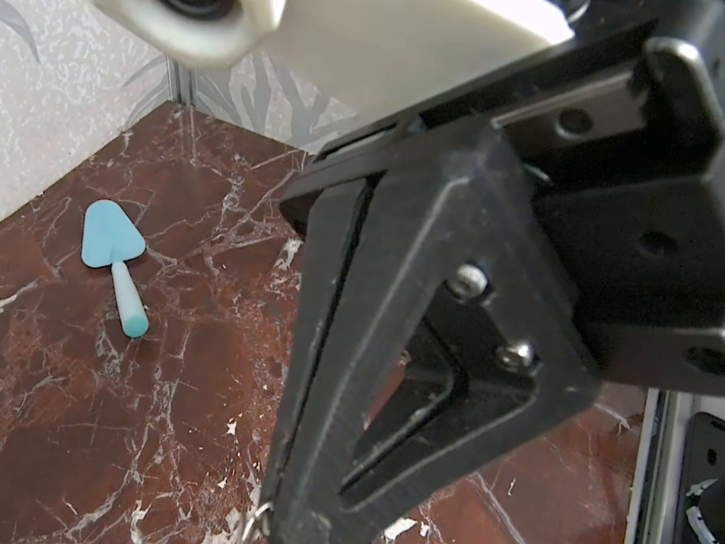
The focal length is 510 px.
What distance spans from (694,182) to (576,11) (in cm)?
4.4

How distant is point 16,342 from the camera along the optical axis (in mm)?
450

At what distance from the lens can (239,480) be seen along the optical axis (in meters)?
0.410

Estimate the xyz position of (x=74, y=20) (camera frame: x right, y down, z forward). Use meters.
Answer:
(-0.365, -0.300, 0.606)

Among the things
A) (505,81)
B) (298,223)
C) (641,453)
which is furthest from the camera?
(641,453)

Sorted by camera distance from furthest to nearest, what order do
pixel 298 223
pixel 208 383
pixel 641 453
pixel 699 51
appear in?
pixel 641 453, pixel 208 383, pixel 298 223, pixel 699 51

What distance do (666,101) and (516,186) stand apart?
2.5 centimetres

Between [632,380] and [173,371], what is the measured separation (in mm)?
417

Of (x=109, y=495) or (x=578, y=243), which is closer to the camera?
(x=578, y=243)

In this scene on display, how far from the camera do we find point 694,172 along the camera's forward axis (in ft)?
0.334

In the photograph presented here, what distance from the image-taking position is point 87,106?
666 millimetres

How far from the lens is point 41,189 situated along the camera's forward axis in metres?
0.631

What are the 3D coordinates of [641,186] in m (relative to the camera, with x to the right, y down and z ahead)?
(0.046, -0.013, 0.107)

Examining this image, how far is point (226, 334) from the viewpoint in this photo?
1.667 ft

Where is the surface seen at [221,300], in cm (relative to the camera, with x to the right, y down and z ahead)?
(-15.4, 2.9, 53.8)

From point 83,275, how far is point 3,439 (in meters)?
0.197

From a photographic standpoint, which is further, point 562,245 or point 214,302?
point 214,302

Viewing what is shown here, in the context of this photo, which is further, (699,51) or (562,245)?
(562,245)

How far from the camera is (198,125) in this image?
0.757 metres

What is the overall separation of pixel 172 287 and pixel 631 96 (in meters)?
0.503

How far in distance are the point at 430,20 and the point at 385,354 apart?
0.204 feet

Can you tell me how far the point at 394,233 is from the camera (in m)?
0.109

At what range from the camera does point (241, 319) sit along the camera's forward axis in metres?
0.526
